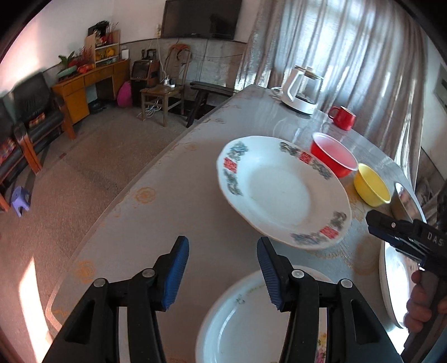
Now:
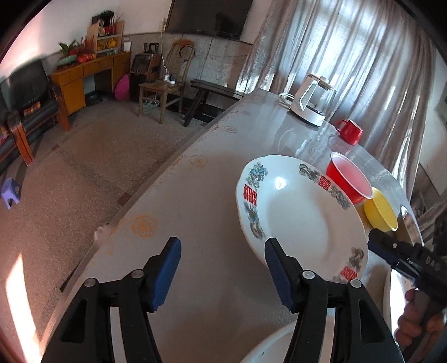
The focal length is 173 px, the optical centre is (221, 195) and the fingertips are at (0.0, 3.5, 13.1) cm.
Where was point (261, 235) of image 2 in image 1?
[239, 193]
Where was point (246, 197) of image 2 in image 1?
[226, 166]
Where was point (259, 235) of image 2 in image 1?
[236, 192]
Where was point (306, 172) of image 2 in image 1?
[286, 149]
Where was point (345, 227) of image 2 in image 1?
[327, 194]
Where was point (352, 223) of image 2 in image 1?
[334, 191]
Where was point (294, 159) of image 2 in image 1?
[275, 138]
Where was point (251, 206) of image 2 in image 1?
[230, 172]
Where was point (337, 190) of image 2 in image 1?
[318, 164]
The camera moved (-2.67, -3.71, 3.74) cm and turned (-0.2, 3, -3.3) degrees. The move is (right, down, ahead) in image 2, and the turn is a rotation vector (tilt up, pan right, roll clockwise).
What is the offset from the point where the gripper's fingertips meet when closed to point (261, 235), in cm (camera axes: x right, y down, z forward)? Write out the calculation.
In image 1: (239, 193)
Lens distortion: small
Without the rotation = (239, 193) rotated by (0.2, -3, 3.3) degrees = (230, 193)
Shift in y = 193 - 235 = -42 px
Pixels from centre = 193 - 195 = -2 px
Depth = (focal length * move down - pixels from centre * move ahead) / shift = (173 * (-3.71) - (-2) * 3.74) / (-42) = (-641.83 - (-7.48)) / (-42) = -634.35 / (-42) = 15.1 cm
Right of the camera ≈ 3.6 cm
Down from the camera ≈ 3.7 cm
Offset = (right, down, depth) - fingertips = (3.6, 3.7, 15.1) - (0.0, 3.5, 13.1) = (3.6, 0.2, 2.0) cm
Would closing now pinch that exact spot? no
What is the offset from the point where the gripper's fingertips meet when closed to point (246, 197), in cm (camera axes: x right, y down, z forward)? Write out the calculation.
In image 1: (226, 166)
Lens distortion: small
Without the rotation = (226, 166) rotated by (0.2, -3, 3.3) degrees = (219, 165)
Shift in y = 165 - 197 = -32 px
Pixels from centre = 165 - 195 = -30 px
Depth = (focal length * move down - pixels from centre * move ahead) / shift = (173 * (-3.71) - (-30) * 3.74) / (-32) = (-641.83 - (-112.2)) / (-32) = -529.63 / (-32) = 16.6 cm
Right of the camera = (x - centre x) * depth / focal length = (246 - 221) * 16.6 / 173 = 2.4 cm
Down from the camera = (y - centre y) * depth / focal length = (197 - 195) * 16.6 / 173 = 0.2 cm
Offset = (right, down, depth) - fingertips = (2.4, 0.2, 16.6) - (0.0, 3.5, 13.1) = (2.4, -3.3, 3.5) cm
Would closing now pinch that exact spot? no
